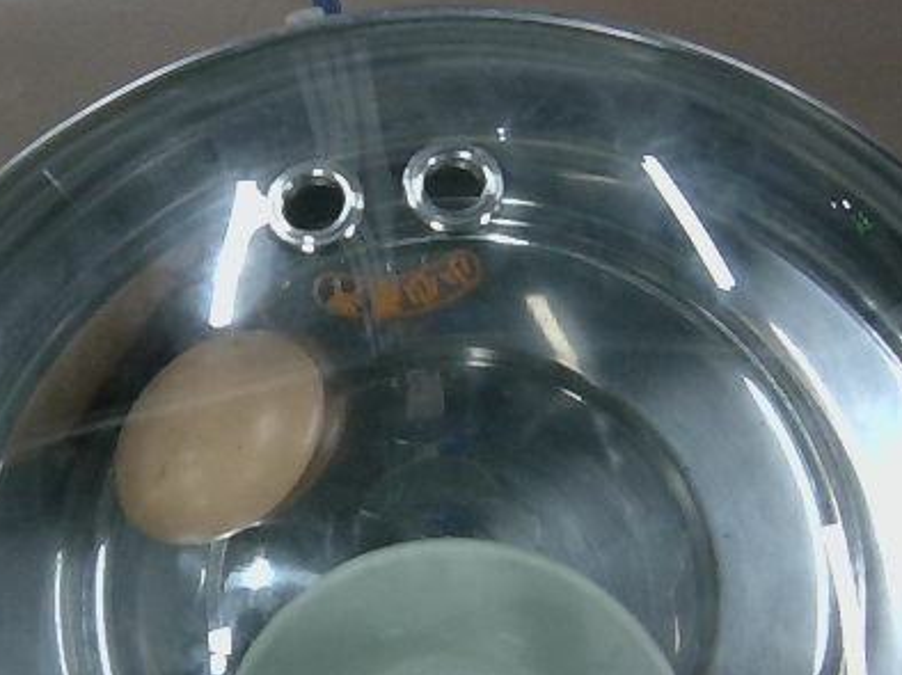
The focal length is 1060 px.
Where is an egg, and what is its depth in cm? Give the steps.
Pixel: (223, 438)
Endpoints: (135, 523), (308, 350)
Size in the image = √((308 - 135)² + (523 - 350)²) = 245 px
Real size ≈ 5.9 cm
Distance = focal length × real size / size in the image = 1060 × 5.9 / 245 = 25.5 cm
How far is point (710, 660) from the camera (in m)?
0.264
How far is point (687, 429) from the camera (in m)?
0.253
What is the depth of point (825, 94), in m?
0.314
